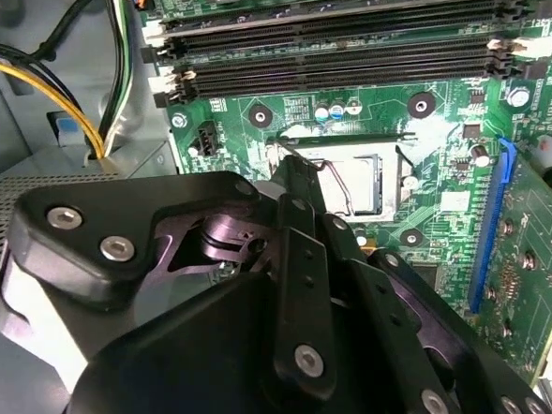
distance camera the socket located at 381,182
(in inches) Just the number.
7.5
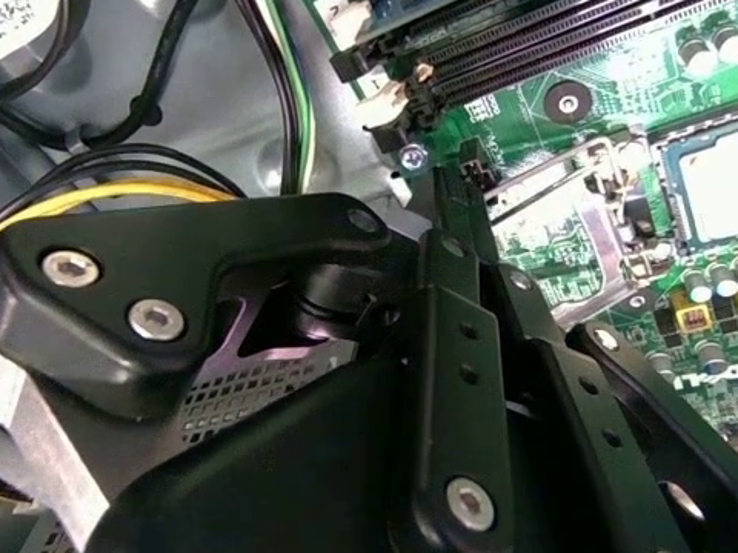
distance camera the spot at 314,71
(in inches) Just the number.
6.5
